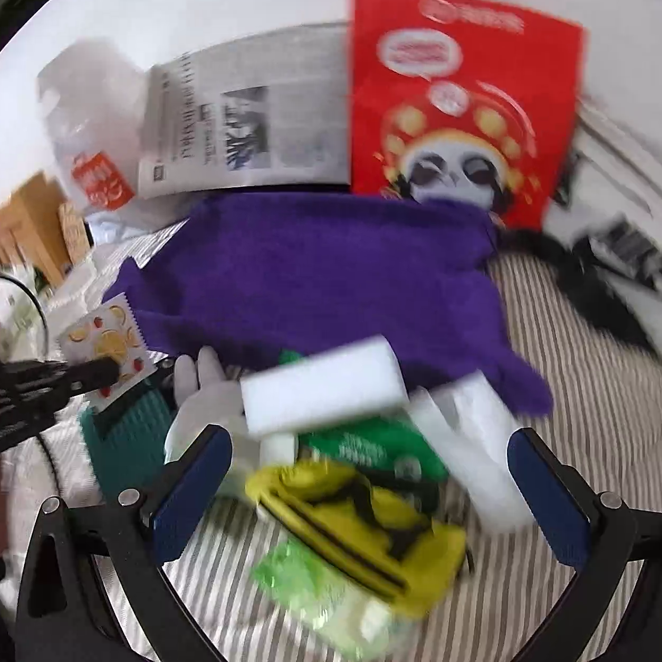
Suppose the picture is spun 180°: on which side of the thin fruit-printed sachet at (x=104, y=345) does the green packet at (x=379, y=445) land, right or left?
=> Left
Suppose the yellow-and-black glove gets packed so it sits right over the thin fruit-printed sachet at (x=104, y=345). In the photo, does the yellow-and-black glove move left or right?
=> Left
